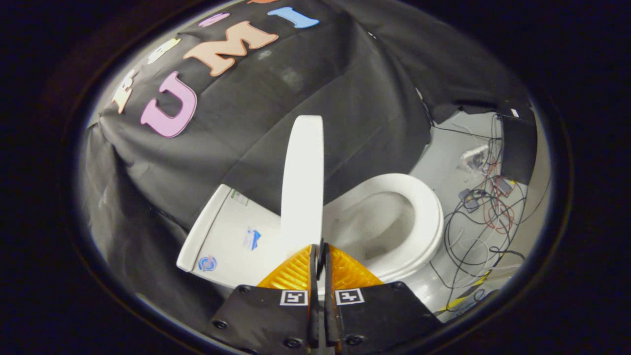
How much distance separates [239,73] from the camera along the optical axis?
45.5 cm

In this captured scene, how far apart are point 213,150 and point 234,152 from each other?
0.10 meters

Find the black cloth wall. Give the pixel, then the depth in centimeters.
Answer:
[345,99], 66.6 centimeters

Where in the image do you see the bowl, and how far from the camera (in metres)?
[375, 224], 0.470 metres

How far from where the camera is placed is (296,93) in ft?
1.93

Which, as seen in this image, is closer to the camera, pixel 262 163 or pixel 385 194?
pixel 385 194

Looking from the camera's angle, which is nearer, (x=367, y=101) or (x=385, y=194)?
(x=385, y=194)

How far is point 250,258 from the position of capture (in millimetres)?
350

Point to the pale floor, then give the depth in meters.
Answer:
[448, 143], 0.764 meters

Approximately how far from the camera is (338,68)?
0.59 meters

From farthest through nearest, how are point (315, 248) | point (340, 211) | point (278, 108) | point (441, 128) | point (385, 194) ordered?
point (441, 128), point (278, 108), point (340, 211), point (385, 194), point (315, 248)

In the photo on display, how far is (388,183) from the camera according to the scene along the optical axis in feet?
1.36

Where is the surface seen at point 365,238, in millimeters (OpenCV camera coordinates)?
(149, 203, 479)

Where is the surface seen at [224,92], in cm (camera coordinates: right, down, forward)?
(-39.0, -43.4, 47.7)

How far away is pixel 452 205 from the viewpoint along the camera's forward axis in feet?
1.78

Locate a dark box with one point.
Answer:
(517, 147)

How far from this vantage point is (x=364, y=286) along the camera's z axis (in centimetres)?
7.4

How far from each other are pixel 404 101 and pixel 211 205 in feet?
3.46

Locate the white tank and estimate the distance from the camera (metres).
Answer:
[231, 231], 0.367 metres

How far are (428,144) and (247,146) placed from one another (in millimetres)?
1099

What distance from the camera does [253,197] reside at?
27.60 inches

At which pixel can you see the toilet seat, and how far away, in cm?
[428,217], 27.1 cm

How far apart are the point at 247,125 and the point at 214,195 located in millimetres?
359
